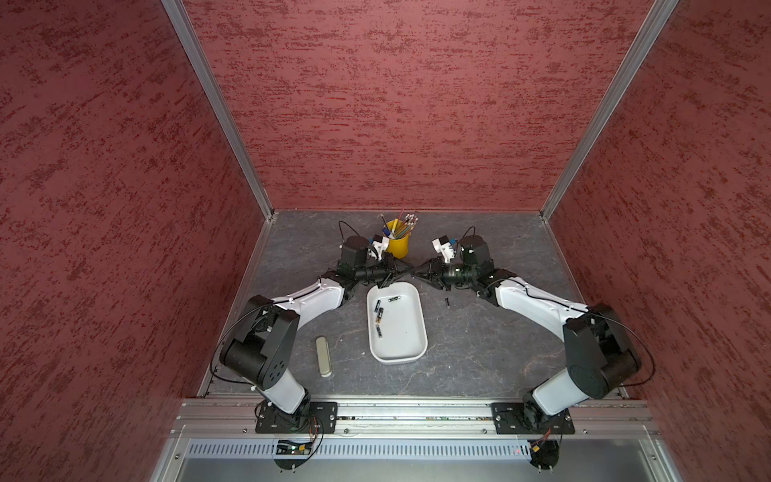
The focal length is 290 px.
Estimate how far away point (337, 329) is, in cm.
91.1
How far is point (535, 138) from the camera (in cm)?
100.6
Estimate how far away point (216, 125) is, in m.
0.919
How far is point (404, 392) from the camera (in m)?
0.797
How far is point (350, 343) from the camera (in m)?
0.883
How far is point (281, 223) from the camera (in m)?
1.198
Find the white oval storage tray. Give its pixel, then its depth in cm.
(394, 311), 94.4 cm
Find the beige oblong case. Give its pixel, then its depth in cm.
(325, 366), 81.0 cm
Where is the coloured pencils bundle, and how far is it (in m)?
(402, 226), 0.989 m
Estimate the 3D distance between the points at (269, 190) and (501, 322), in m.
1.007
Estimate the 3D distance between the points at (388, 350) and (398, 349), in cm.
3.0
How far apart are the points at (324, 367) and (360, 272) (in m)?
0.295
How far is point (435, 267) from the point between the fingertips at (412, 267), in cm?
8.8
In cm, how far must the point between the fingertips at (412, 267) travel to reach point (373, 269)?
13.6
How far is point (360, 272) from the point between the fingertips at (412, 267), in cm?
16.9
